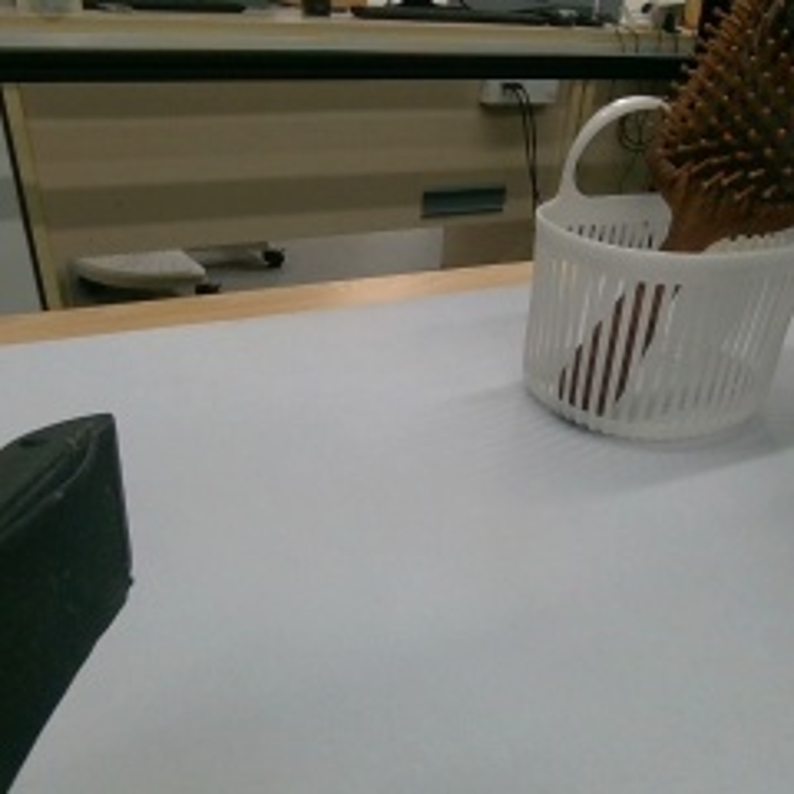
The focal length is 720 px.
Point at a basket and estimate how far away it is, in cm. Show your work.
Position in the image: (660, 325)
Endpoints: (537, 232), (786, 323)
Apparent size = √((786 − 537)² + (323 − 232)²) = 265 px
Actual size ≈ 11.9 cm
Depth = focal length × actual size / apparent size = 720 × 11.9 / 265 = 32.3 cm
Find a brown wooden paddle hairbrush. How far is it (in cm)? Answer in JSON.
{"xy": [785, 94], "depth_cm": 29.9}
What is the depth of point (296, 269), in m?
2.172
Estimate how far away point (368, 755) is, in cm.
19.6
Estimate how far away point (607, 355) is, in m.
0.321
